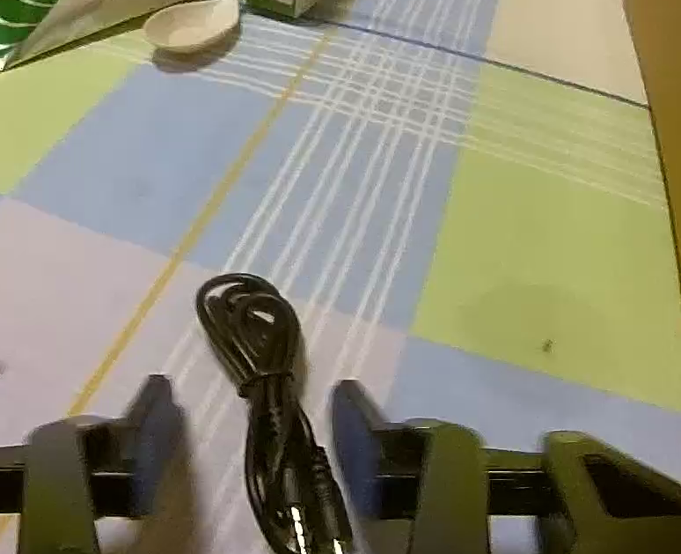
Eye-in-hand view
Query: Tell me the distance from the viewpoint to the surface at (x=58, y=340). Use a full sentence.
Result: The distance between the lens and the surface at (x=58, y=340) is 17.6 cm.
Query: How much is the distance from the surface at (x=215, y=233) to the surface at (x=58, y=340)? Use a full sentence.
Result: The distance of the surface at (x=215, y=233) from the surface at (x=58, y=340) is about 6.2 cm.
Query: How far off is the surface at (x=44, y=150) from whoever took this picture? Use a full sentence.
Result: From the viewpoint of this photo, the surface at (x=44, y=150) is 22.9 cm away.
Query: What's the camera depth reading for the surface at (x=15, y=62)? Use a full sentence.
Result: The distance from the camera to the surface at (x=15, y=62) is 26.2 cm.
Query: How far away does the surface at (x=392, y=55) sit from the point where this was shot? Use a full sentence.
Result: In camera coordinates, the surface at (x=392, y=55) has a depth of 29.5 cm.
